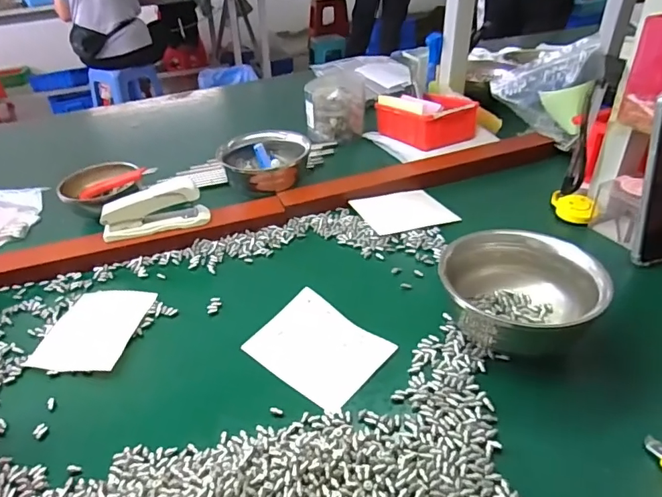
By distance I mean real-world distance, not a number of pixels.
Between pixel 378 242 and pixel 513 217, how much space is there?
177 mm

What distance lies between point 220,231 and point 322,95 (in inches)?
13.42

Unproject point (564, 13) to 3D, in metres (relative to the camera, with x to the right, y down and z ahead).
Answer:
(0.925, -0.941, 2.053)

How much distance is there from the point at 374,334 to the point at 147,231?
0.301 metres

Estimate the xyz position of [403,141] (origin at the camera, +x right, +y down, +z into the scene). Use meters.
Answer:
(0.111, -0.167, 0.778)

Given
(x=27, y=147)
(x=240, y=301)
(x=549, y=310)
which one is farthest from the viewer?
(x=27, y=147)

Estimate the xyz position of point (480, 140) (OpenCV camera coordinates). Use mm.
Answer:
(220, -161, 751)

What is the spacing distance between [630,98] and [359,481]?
442 millimetres

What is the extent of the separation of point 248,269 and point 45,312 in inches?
8.66

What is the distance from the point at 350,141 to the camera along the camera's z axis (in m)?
0.827

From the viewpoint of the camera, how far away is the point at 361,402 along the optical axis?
38.9cm

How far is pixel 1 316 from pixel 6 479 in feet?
0.706

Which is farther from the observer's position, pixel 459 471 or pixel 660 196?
pixel 660 196

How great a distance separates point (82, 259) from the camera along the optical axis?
556mm

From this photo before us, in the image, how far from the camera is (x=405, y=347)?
1.431 feet

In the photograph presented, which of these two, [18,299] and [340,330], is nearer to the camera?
[340,330]

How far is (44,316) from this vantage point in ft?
1.589

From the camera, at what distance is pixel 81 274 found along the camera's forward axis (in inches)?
21.32

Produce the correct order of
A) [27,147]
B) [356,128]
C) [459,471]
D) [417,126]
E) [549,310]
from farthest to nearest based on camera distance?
[27,147], [356,128], [417,126], [549,310], [459,471]

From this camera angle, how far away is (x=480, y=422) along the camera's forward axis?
37.2 centimetres

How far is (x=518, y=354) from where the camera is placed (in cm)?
42.6

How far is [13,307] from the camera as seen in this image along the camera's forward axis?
498 millimetres

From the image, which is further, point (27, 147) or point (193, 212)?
point (27, 147)
